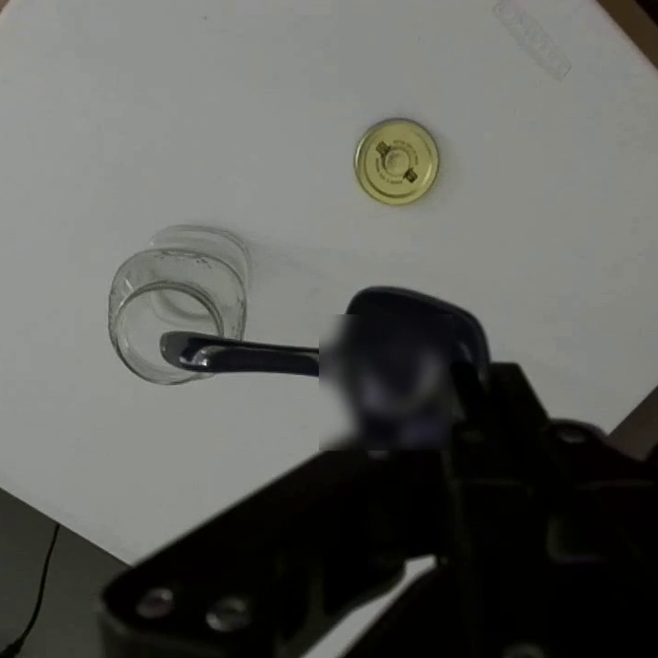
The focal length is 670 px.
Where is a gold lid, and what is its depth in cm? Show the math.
Location: (397, 158)
Endpoints: (397, 119), (397, 205)
Span in pixels = 205 - 119 = 86 px
Real span ≈ 6.6 cm
Depth = focal length * real span / span in pixels = 670 * 6.6 / 86 = 51.4 cm
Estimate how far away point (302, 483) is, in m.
0.110
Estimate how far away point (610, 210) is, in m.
0.570
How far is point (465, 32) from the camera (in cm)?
51.2
